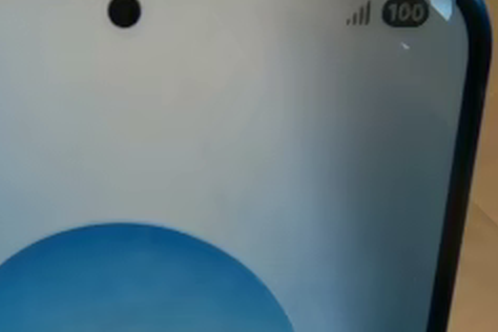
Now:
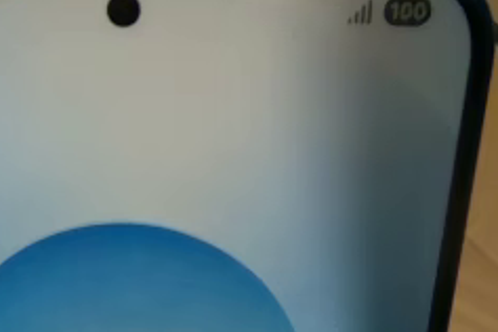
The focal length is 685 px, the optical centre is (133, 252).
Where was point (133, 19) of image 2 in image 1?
moved
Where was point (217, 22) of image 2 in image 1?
moved
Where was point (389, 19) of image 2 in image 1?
on the gripper
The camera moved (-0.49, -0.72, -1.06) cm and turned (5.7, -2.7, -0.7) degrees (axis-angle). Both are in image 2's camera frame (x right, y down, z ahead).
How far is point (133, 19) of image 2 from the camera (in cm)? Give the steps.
Match in image 1: it moved, so can't triangulate
Depth ~ 6.8 cm
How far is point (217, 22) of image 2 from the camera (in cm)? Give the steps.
Match in image 1: it moved, so can't triangulate
Depth ~ 6.8 cm
